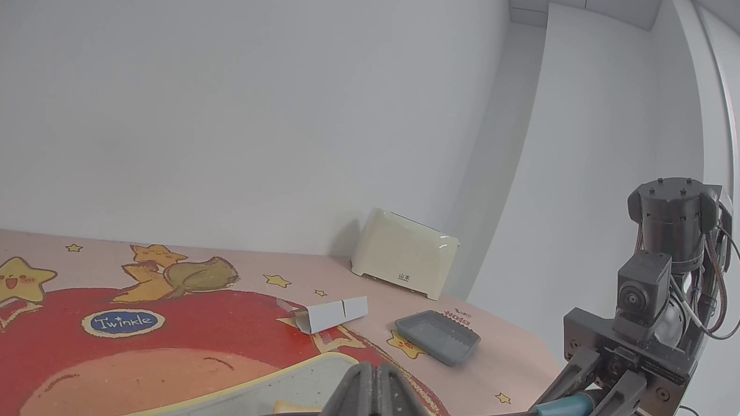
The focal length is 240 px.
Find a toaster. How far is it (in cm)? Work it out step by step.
Position in the image: (402, 252)
Edge pixels: (359, 237), (449, 271)
Size in the image = √((449 − 359)² + (271 − 237)²) = 96 px
True size ≈ 23.5 cm
Distance = focal length × true size ÷ size in the image = 240 × 23.5 ÷ 96 = 58.8 cm
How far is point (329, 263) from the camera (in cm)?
56.8
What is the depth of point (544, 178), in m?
1.193
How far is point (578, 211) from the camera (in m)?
1.097
